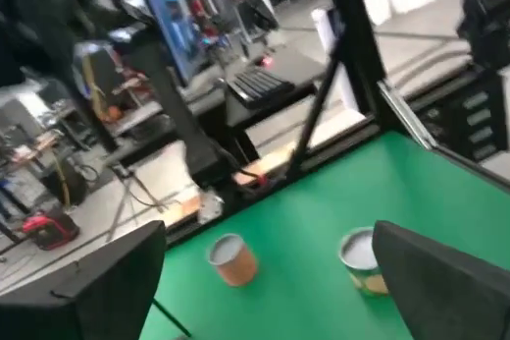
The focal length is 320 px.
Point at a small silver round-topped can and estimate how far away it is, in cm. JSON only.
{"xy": [355, 254], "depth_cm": 38.9}
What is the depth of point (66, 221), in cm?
330.7
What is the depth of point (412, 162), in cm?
54.7
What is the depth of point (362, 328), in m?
0.37
